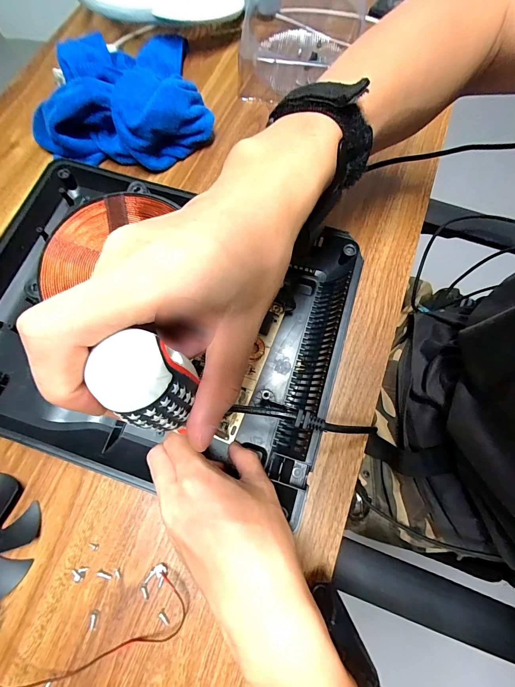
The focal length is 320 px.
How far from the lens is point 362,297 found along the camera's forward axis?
356mm

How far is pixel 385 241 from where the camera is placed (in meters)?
0.378

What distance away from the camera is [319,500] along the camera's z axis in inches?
11.48

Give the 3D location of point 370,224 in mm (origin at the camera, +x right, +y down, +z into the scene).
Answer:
(137, -144, 384)

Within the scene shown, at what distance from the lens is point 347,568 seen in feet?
1.139

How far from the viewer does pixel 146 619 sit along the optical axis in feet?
0.861

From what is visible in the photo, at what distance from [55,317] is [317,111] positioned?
0.171 metres

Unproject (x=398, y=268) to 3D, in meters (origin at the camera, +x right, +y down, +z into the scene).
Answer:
(0.164, -0.088, 0.367)

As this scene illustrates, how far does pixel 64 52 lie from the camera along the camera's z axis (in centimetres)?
42.2

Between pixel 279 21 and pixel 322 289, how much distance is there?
0.496 metres

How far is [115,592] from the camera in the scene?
26.8cm

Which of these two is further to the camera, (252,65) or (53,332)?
(252,65)

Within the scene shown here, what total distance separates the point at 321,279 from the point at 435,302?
11.59 inches

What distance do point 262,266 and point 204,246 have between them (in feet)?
0.099

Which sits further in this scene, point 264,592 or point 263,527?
point 263,527

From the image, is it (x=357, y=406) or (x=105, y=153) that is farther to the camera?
(x=105, y=153)

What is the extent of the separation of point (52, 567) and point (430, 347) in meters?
0.514

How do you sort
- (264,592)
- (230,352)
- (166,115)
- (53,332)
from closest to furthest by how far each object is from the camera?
(53,332), (230,352), (264,592), (166,115)

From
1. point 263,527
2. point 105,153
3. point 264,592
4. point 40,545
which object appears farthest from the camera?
point 105,153

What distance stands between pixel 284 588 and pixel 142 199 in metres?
0.329

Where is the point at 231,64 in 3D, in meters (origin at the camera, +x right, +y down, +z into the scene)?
(-0.039, -0.418, 0.474)

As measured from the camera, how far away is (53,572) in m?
0.272

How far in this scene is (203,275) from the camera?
12.0 centimetres
